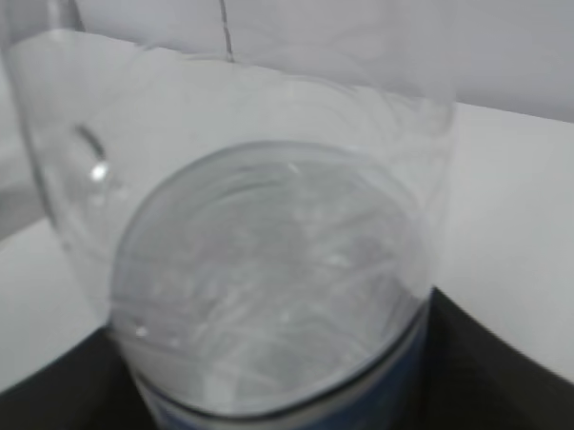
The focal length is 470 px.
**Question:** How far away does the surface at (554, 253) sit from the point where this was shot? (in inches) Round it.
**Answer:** Approx. 10 in.

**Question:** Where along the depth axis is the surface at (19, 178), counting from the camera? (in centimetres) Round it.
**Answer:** Approx. 39 cm.

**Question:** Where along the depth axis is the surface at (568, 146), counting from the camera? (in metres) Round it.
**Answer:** Approx. 0.32 m.

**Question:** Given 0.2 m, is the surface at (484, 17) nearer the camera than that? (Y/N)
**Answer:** N.

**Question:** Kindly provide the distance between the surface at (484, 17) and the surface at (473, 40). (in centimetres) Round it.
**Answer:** Approx. 2 cm.

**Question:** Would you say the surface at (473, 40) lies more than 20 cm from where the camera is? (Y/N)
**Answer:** Y.

